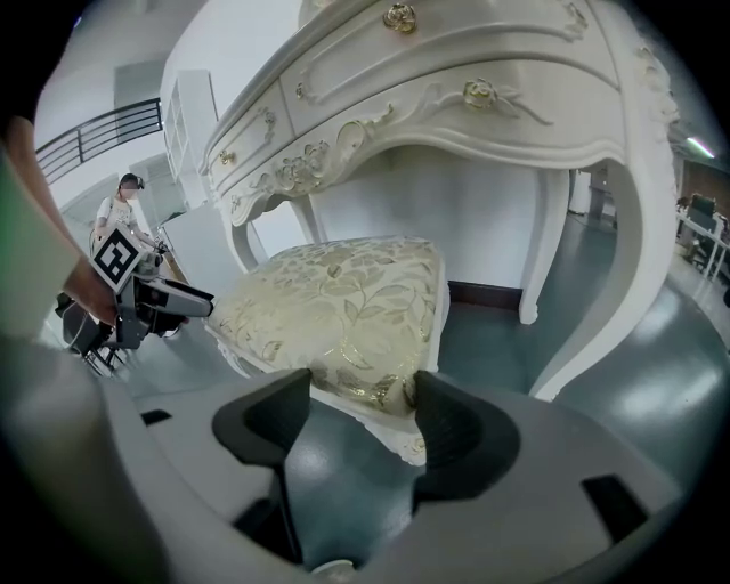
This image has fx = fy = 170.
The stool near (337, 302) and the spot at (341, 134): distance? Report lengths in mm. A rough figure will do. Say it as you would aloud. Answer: One hundred ninety-nine millimetres.
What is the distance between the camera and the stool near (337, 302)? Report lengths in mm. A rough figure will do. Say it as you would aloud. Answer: One hundred twenty-four millimetres.
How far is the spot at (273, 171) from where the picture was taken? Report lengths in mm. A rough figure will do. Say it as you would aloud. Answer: Two hundred forty-seven millimetres.
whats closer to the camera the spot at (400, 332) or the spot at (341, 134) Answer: The spot at (400, 332).
